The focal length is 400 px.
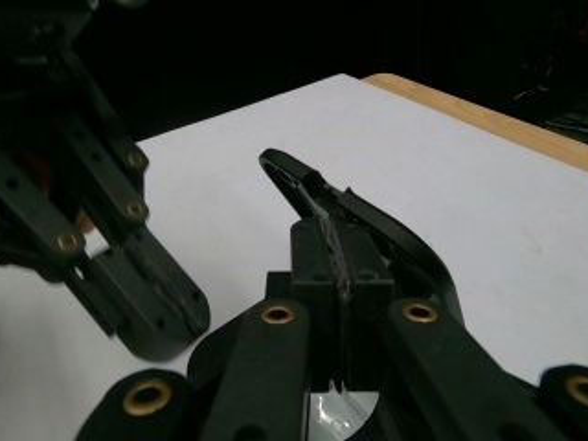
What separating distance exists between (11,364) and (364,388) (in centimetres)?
26.3

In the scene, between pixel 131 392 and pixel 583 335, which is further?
pixel 583 335

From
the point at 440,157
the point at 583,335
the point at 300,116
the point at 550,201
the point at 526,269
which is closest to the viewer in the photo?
the point at 583,335

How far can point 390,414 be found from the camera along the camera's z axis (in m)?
0.072

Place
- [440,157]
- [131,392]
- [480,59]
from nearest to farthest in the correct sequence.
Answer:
[131,392], [440,157], [480,59]

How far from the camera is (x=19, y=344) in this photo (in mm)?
261

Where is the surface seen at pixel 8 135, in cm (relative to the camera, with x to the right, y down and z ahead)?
(-9.7, -2.9, 13.3)

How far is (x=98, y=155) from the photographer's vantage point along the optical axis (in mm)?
139

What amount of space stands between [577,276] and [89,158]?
299 mm

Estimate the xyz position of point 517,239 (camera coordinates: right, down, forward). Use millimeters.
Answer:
(167, 14, 298)

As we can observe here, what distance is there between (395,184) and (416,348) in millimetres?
314

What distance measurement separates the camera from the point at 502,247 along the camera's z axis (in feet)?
0.963

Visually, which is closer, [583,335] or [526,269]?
[583,335]

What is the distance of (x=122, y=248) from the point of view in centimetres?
13.4

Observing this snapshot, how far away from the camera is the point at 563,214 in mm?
316

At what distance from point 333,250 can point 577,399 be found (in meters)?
0.052

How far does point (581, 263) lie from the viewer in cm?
27.6

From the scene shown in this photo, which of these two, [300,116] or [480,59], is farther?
[480,59]

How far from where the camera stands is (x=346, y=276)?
7.9 cm

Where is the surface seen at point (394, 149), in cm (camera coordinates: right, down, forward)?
(10.2, -7.2, 40.8)

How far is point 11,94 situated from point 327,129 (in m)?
0.353

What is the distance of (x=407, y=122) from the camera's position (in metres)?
0.452

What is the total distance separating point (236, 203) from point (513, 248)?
226 mm
